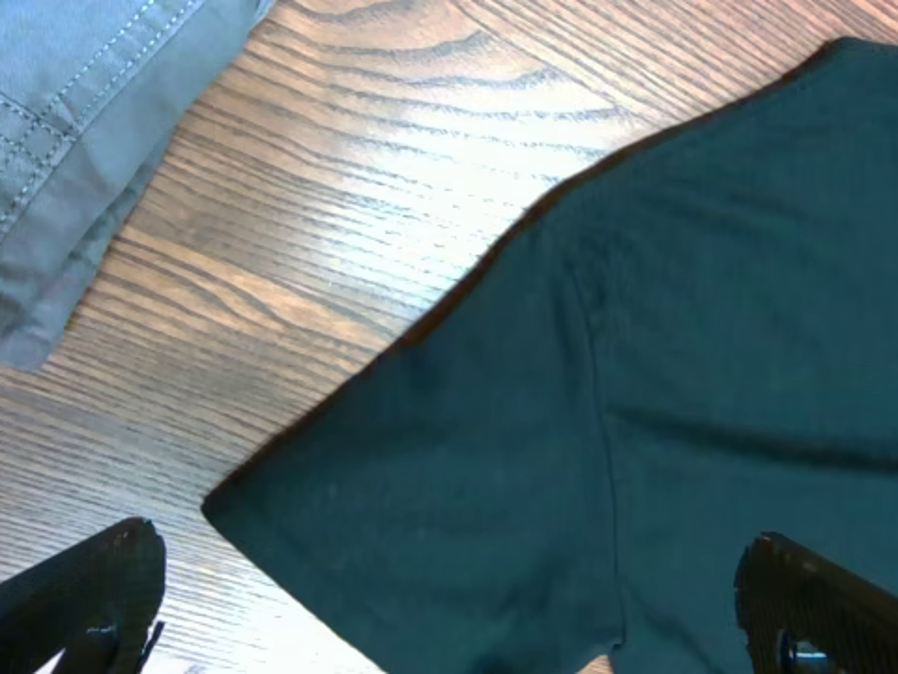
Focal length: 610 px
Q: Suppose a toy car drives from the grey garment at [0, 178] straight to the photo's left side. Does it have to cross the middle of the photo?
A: No
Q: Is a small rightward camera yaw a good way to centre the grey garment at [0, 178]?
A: No
